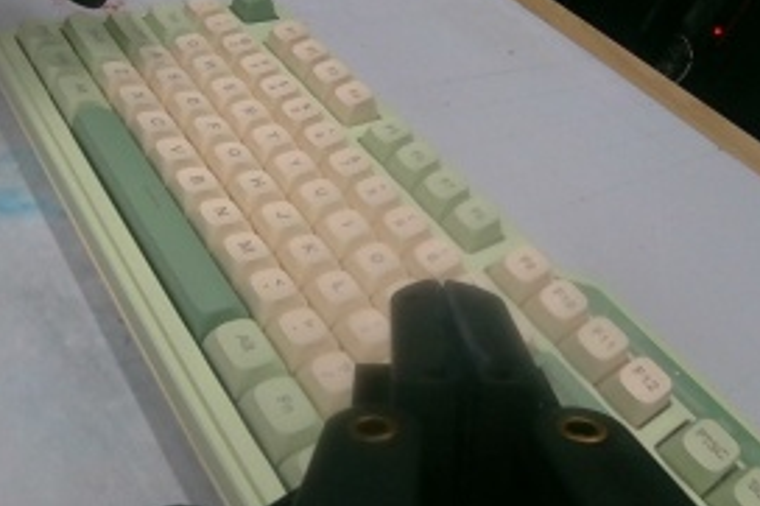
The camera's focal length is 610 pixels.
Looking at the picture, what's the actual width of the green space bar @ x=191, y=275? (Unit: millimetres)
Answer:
18 mm
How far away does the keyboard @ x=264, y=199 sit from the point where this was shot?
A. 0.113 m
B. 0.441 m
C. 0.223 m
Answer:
C
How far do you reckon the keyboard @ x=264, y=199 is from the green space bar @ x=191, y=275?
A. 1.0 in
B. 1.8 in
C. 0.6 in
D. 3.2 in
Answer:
B
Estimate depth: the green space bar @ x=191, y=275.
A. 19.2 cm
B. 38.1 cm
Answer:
A
